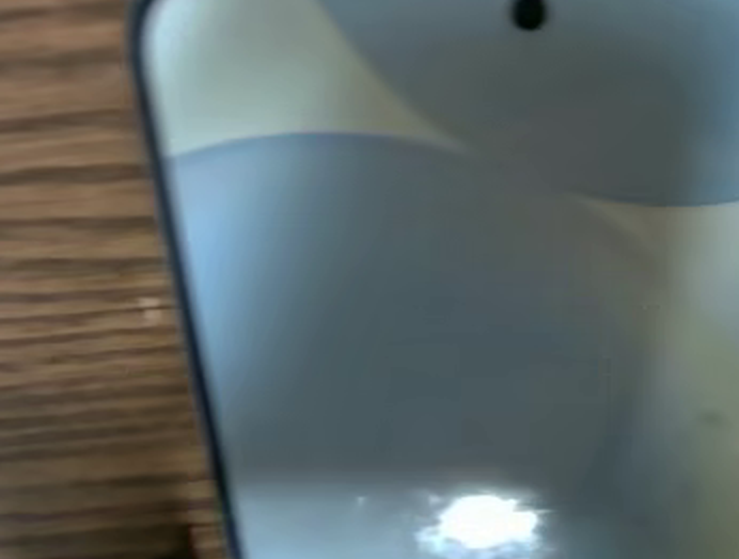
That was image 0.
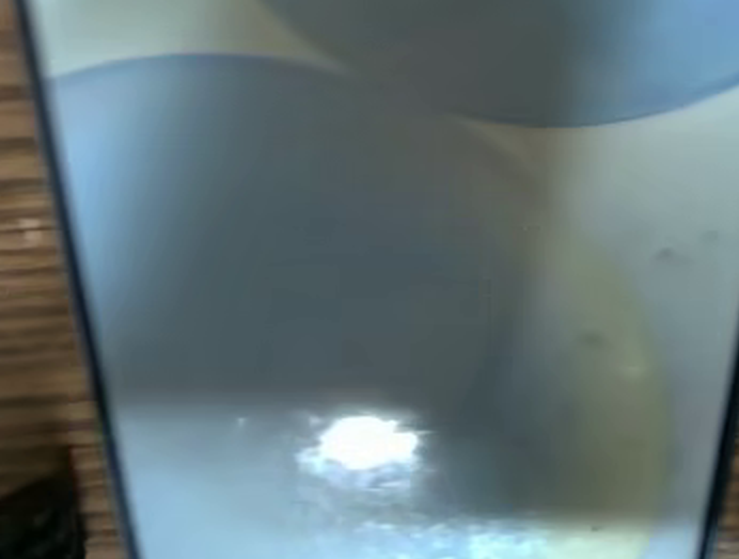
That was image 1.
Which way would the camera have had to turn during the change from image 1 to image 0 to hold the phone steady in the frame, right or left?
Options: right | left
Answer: right
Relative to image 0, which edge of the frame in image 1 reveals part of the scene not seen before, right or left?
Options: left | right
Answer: right
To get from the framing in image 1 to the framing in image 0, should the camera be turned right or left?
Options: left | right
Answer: left
